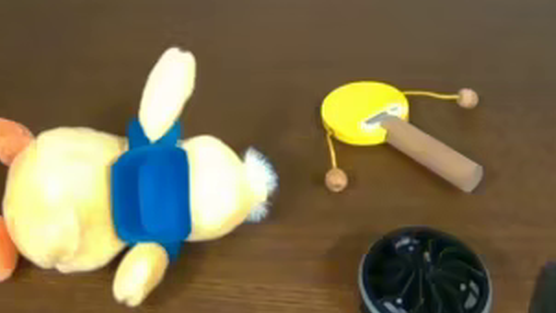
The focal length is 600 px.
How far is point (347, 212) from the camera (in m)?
0.30
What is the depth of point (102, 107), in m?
0.40
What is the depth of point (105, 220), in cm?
26.3
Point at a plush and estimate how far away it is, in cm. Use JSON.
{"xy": [137, 194], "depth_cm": 26.1}
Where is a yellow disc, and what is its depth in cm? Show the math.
Position in the image: (358, 100)
Opposite edges: (321, 113), (407, 113)
Apparent size = 407 − 321 = 86 px
Actual size ≈ 4.9 cm
Depth = focal length × actual size / apparent size = 600 × 4.9 / 86 = 34.2 cm
